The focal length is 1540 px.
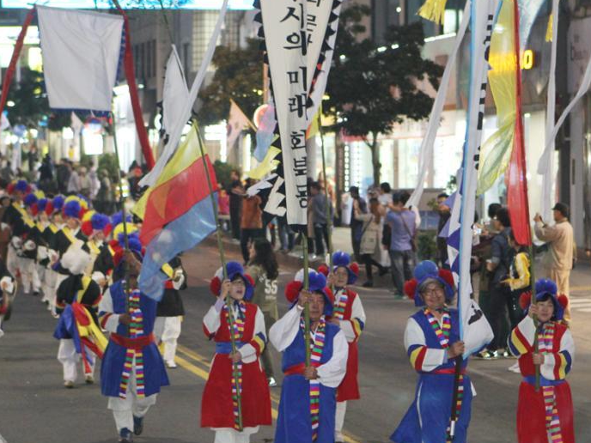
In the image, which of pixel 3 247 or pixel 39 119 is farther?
pixel 39 119

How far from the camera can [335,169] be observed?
1807 inches

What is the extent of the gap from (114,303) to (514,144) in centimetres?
365

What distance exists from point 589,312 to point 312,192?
7115 mm

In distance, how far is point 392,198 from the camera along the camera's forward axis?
28.1m

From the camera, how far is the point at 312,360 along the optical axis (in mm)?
10339

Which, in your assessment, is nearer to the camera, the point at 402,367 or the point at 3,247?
the point at 402,367

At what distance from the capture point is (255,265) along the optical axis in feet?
47.1

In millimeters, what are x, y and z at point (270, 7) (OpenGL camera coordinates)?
(-177, 1498, -10703)

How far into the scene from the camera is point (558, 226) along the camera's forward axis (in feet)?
66.2

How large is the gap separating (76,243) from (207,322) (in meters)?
7.05

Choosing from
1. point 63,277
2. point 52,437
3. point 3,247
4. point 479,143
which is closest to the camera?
point 479,143

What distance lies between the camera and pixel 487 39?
10316 millimetres

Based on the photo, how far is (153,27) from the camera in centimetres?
7563

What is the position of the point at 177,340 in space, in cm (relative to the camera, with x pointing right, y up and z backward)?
(-150, -151, -1961)

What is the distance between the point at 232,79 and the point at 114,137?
106 ft

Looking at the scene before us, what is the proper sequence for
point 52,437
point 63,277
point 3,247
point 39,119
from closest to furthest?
1. point 52,437
2. point 63,277
3. point 3,247
4. point 39,119

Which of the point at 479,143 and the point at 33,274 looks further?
the point at 33,274

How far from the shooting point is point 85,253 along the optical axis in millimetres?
17375

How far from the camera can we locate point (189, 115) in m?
10.6

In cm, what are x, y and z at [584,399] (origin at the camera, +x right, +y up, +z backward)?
(295, -182, -1570)

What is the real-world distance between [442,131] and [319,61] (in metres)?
29.7

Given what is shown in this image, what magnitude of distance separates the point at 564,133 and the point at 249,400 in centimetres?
2278
